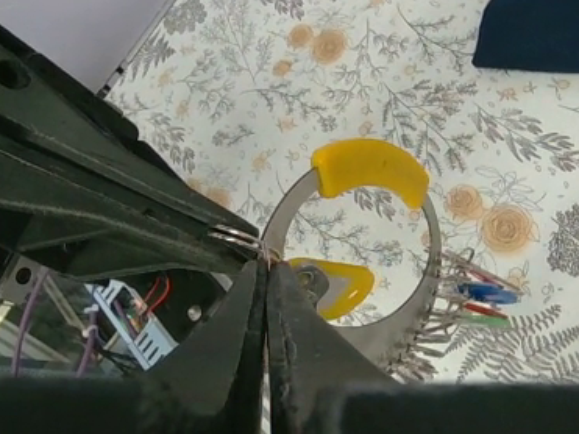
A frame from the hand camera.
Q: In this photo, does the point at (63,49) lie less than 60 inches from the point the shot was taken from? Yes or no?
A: Yes.
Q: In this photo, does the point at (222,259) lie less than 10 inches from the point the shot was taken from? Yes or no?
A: Yes.
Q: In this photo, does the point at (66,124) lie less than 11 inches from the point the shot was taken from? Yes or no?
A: Yes.
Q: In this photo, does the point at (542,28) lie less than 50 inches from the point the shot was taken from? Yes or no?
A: Yes.
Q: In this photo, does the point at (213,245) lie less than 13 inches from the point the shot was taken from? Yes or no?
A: Yes.
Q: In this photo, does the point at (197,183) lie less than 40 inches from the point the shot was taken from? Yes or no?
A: Yes.
